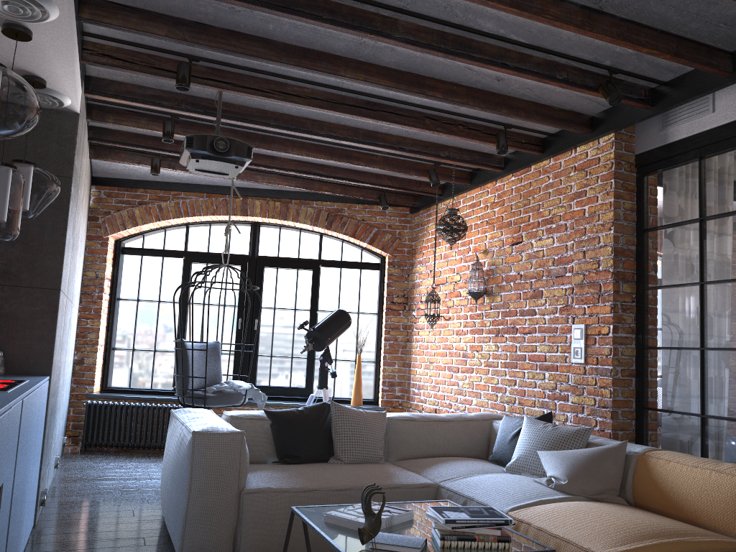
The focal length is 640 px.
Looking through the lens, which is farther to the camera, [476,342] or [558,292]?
[476,342]

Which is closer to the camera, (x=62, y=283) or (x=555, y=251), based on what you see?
(x=62, y=283)

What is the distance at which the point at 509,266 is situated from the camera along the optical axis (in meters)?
5.10

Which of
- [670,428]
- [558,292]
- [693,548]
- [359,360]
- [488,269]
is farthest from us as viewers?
[359,360]

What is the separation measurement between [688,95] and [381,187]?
2.92 metres

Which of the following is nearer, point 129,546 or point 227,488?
point 227,488

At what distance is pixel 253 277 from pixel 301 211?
89 centimetres

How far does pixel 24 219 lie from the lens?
3.36 m

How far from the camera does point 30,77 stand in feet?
10.9

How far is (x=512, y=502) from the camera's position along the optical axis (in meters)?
3.10

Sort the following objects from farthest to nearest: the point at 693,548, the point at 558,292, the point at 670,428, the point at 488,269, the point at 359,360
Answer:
1. the point at 359,360
2. the point at 488,269
3. the point at 558,292
4. the point at 670,428
5. the point at 693,548

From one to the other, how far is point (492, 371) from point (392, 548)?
3165 mm

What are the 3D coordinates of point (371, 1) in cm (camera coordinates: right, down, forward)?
(2, -132, 302)

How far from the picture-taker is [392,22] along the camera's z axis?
3.16 metres

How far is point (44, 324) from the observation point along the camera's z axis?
12.1ft

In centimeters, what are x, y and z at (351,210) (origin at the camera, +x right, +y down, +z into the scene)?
(-17, -75, 681)

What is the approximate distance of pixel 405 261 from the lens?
22.3 ft

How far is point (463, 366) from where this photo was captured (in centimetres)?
561

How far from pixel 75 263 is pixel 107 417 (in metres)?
1.82

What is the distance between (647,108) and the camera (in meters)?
3.81

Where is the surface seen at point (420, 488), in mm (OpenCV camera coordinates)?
(288, 1152, 3526)

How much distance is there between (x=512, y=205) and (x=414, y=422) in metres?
1.96

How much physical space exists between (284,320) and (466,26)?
4166cm
